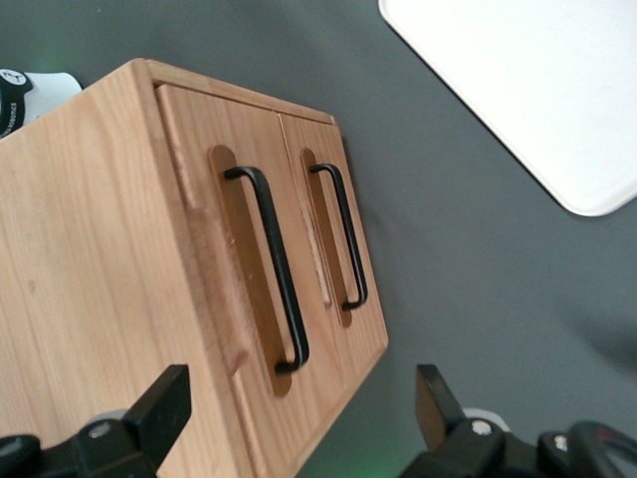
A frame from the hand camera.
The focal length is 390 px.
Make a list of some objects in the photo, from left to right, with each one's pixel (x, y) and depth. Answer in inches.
wooden cabinet: [162, 215], 9.8 in
white tray: [555, 81], 16.6 in

